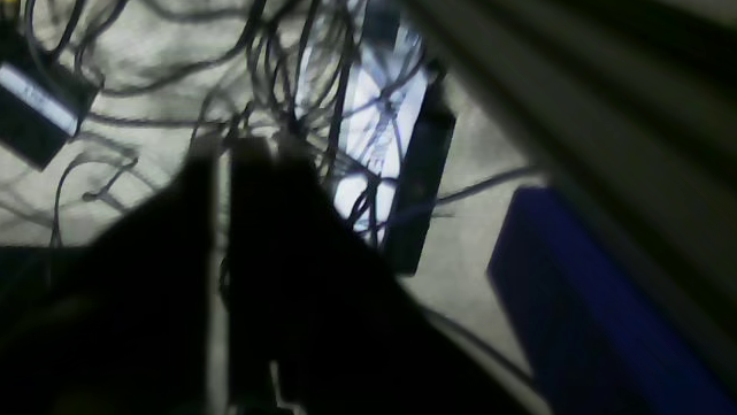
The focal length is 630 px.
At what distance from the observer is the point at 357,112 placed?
0.607 metres

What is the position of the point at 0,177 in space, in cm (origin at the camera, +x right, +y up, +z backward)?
(-42.9, 3.6, -66.5)

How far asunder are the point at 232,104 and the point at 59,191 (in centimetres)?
23.5

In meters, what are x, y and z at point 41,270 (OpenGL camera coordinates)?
(-0.409, -0.080, -0.724)

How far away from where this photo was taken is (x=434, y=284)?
80.0 cm

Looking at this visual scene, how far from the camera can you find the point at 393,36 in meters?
0.572

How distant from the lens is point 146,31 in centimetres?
61.5

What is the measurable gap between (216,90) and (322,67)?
13.2cm

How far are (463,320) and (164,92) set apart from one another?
18.30 inches

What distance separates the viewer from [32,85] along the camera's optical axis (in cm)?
59.1

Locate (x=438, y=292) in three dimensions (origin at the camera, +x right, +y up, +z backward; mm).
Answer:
(82, -106, -806)

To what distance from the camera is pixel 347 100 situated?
599 millimetres

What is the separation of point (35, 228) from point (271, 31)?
0.379 meters

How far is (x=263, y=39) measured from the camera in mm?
598

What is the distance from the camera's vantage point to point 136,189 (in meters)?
0.695

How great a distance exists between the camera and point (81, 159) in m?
0.666
